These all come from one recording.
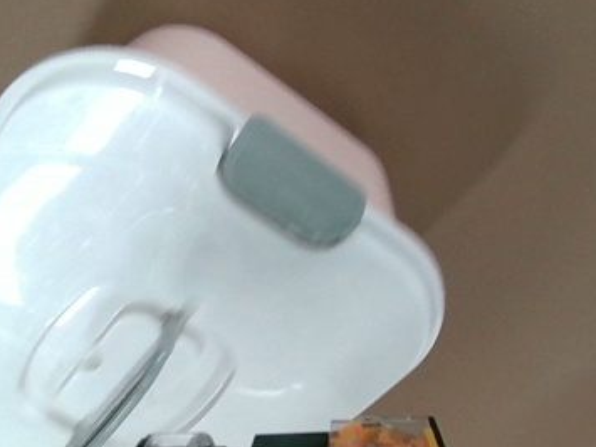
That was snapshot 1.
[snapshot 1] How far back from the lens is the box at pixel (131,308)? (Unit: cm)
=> Roughly 33.3 centimeters
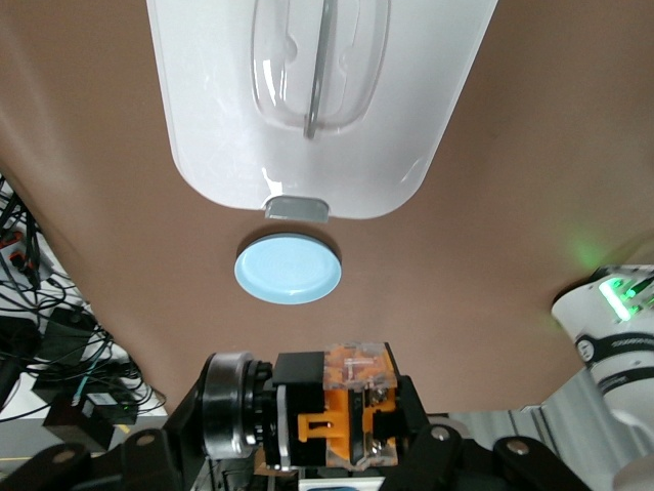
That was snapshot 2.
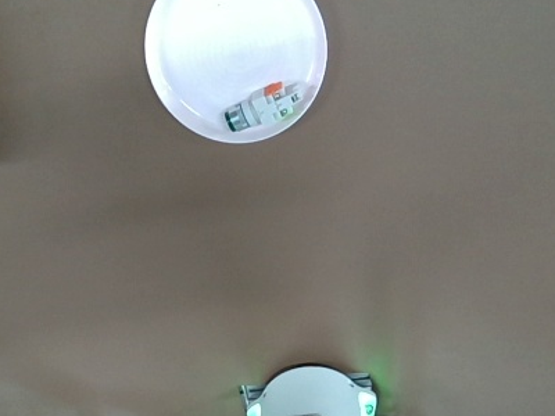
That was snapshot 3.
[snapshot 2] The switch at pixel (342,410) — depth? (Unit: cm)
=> Roughly 12.0 centimeters
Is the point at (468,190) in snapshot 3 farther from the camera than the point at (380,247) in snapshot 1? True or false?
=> True
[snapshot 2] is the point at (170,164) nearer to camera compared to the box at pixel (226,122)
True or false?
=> False
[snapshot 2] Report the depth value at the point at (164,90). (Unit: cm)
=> Roughly 31.9 centimeters
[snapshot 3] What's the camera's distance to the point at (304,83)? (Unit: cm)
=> Roughly 57.2 centimeters
